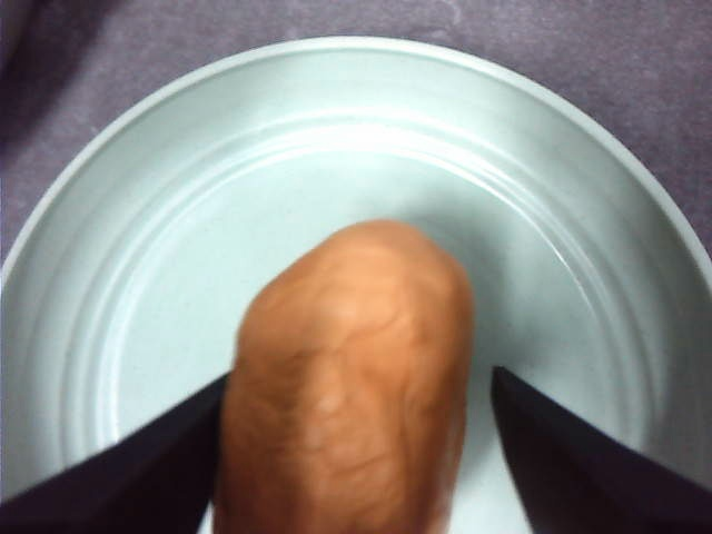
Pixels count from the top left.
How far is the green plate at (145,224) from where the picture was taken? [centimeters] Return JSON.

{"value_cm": 15.8}

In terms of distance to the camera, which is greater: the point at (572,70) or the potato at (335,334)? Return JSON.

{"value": "point at (572,70)"}

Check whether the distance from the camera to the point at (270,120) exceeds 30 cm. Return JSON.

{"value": false}

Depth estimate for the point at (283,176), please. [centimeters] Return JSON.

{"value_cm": 15.7}

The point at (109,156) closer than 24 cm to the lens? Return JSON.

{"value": true}

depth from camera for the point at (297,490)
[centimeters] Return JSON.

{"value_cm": 7.9}

